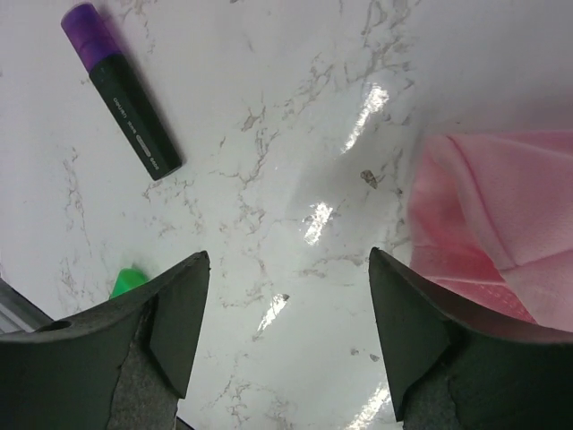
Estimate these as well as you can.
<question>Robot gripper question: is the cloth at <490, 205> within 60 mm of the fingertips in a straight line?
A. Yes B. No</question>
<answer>B.</answer>
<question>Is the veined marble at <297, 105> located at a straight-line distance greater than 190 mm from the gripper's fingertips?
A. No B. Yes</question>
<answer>A.</answer>
